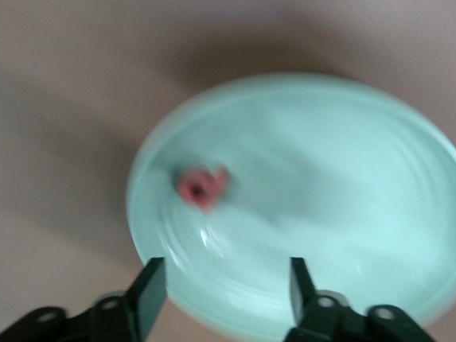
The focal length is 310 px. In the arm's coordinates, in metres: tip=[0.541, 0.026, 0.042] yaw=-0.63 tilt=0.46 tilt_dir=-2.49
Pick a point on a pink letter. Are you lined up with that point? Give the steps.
Pink letter: at (202, 187)
Where the gripper would land: (239, 216)
Offset right in the image ≈ -0.022 m
Offset up in the image ≈ 0.025 m
Image right, in the arm's axes = (cos(yaw), sin(yaw)) = (cos(-0.63), sin(-0.63)) = (0.808, -0.589)
Image up, in the arm's axes = (-sin(yaw), cos(yaw)) = (0.589, 0.808)
Move = offset right * image right + offset up * image up = -0.022 * (0.808, -0.589) + 0.025 * (0.589, 0.808) = (-0.003, 0.033) m
Target = tip + move = (0.541, 0.026) + (-0.003, 0.033) = (0.538, 0.059) m
Distance to move = sqrt((-0.003)^2 + 0.033^2) = 0.033 m
Lined up (within 0.02 m)? 0.033 >= 0.02, so no
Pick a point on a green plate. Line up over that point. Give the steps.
Green plate: at (372, 200)
Where the gripper would land: (239, 216)
Offset right in the image ≈ 0.080 m
Offset up in the image ≈ 0.019 m
Image right, in the arm's axes = (cos(yaw), sin(yaw)) = (cos(-0.63), sin(-0.63)) = (0.808, -0.589)
Image up, in the arm's axes = (-sin(yaw), cos(yaw)) = (0.589, 0.808)
Move = offset right * image right + offset up * image up = 0.080 * (0.808, -0.589) + 0.019 * (0.589, 0.808) = (0.076, -0.032) m
Target = tip + move = (0.541, 0.026) + (0.076, -0.032) = (0.617, -0.006) m
Distance to move = sqrt(0.076^2 + (-0.032)^2) = 0.082 m
Already lined up (within 0.02 m)? 0.082 >= 0.02, so no
